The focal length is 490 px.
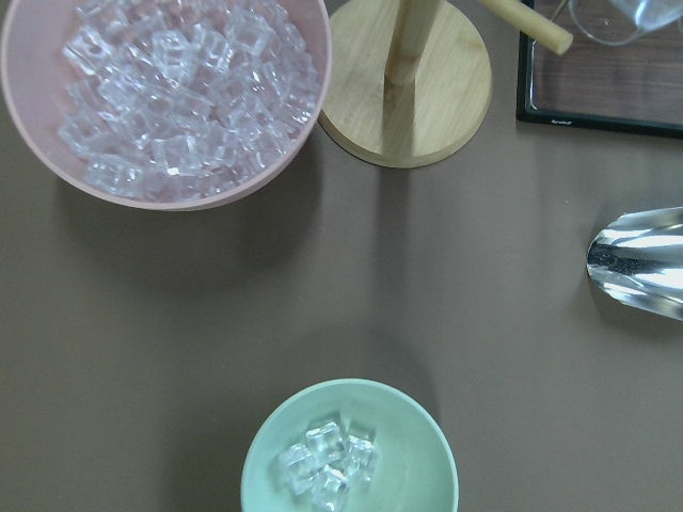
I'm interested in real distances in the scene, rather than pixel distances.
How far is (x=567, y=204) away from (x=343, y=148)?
0.186 metres

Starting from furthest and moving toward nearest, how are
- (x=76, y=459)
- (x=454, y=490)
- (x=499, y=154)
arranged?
1. (x=499, y=154)
2. (x=76, y=459)
3. (x=454, y=490)

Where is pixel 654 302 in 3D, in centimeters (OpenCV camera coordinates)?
(23.4, 3.6, 37.0)

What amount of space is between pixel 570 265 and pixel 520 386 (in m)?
0.104

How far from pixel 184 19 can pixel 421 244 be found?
0.781 ft

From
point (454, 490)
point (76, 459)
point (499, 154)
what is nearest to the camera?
point (454, 490)

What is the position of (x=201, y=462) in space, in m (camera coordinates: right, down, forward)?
(-0.103, 0.151, 0.358)

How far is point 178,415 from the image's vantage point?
1.185 ft

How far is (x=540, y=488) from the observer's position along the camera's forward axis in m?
0.367

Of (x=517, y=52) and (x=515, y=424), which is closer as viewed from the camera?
(x=515, y=424)

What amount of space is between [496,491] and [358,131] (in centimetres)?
29.2

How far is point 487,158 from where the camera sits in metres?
0.399

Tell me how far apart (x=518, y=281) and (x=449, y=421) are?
0.121 metres

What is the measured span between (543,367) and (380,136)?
219mm

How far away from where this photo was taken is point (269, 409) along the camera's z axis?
36.6 cm

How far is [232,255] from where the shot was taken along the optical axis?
0.379 meters

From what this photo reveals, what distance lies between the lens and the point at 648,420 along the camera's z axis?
37.7cm

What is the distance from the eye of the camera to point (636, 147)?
16.01 inches

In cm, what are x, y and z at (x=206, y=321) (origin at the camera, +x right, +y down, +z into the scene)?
(-10.3, 5.1, 37.1)

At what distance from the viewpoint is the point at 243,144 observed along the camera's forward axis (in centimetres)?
32.4

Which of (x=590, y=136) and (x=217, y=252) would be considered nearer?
(x=217, y=252)

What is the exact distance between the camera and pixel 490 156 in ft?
1.311

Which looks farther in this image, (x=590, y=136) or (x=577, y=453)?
(x=590, y=136)
